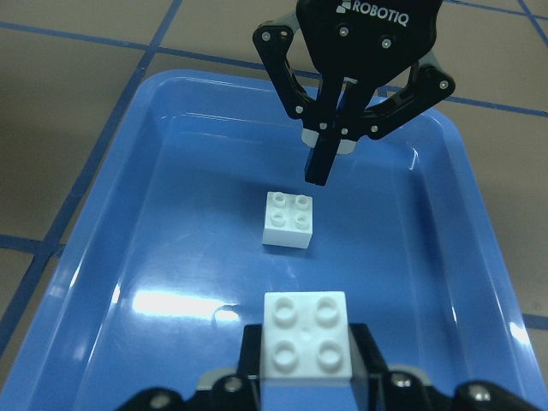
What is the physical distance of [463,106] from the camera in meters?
0.41

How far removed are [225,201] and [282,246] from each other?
0.06m

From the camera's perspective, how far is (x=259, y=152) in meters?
0.33

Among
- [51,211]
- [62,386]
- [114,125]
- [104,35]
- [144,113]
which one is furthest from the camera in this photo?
[104,35]

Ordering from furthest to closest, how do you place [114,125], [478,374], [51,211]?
1. [114,125]
2. [51,211]
3. [478,374]

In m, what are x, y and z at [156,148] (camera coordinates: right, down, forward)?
(-0.097, -0.043, 0.312)

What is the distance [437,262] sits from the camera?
0.930 feet

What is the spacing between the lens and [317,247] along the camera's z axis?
0.28 meters

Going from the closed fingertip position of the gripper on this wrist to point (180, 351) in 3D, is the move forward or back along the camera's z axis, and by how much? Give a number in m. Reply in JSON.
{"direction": "forward", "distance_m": 0.065}

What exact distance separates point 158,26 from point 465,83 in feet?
1.13

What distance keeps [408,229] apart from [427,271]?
0.04m

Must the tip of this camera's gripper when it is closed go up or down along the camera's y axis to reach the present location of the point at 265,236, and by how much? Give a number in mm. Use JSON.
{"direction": "up", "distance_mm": 37}

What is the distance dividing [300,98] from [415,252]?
0.461ft

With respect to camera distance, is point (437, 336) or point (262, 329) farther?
point (437, 336)

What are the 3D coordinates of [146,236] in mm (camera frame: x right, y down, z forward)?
(-89, 23, 268)

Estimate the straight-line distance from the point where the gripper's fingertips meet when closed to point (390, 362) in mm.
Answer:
100

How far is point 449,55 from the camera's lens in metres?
0.47

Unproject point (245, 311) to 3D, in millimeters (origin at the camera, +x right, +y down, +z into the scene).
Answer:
(-21, 67, 244)

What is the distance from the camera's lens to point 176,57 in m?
0.40

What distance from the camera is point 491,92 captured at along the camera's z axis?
0.43 metres

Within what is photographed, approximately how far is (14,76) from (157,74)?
0.458 feet

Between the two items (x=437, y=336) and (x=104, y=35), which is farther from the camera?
(x=104, y=35)

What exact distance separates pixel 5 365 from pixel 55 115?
204 millimetres

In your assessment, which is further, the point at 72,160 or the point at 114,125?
the point at 114,125

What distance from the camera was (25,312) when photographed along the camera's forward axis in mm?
228

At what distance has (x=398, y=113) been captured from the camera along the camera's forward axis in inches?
9.26

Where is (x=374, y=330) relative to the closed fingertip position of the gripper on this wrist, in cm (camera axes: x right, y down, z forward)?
(4.9, 1.9, 8.7)
